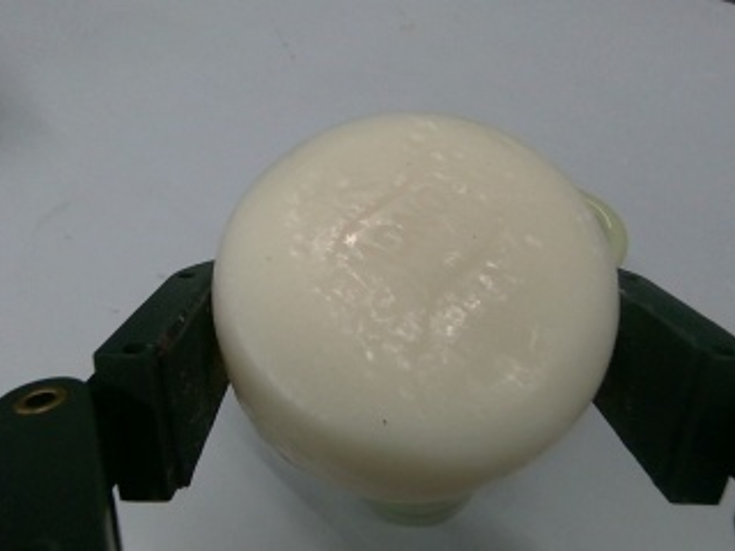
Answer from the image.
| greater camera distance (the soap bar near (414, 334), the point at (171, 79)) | The point at (171, 79). |
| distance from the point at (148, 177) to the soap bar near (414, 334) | 20.8 cm. |
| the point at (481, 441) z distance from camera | 6.6 cm. |
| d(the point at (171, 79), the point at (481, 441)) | 28.1 cm. |
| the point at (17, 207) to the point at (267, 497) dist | 18.4 cm. |
